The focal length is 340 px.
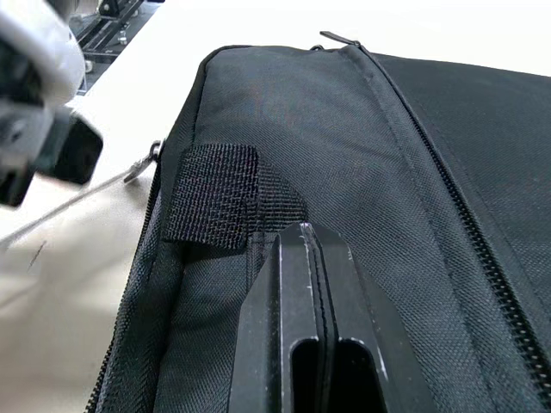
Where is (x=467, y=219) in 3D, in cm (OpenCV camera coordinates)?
(5.7, 0.4, 9.9)

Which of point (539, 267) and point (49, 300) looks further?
point (49, 300)

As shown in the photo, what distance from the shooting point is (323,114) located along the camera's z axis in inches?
5.75

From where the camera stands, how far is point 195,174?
121mm

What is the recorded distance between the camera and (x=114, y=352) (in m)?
0.09

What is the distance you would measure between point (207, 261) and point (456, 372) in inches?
2.81

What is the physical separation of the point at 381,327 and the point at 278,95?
0.12 metres

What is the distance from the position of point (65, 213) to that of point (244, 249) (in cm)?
13.6

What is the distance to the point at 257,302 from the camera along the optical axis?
65 millimetres

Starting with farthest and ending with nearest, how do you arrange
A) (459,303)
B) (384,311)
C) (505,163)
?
(505,163), (459,303), (384,311)

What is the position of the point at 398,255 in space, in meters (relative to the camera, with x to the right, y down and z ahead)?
(0.036, 0.015, 0.098)

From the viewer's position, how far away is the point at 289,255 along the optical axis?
72 millimetres

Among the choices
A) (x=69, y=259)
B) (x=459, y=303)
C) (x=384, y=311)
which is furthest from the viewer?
(x=69, y=259)

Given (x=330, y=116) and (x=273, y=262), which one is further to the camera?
(x=330, y=116)

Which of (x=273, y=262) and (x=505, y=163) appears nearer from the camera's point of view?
(x=273, y=262)

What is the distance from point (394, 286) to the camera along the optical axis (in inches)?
3.63

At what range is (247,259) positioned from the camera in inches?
4.01

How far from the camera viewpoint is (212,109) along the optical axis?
0.507 feet

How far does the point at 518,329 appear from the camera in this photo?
78 millimetres

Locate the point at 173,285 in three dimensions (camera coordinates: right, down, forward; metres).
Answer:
(-0.031, 0.024, 0.102)

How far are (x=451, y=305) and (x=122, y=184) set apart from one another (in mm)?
183

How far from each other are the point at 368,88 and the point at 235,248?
112 mm

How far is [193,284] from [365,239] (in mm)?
54
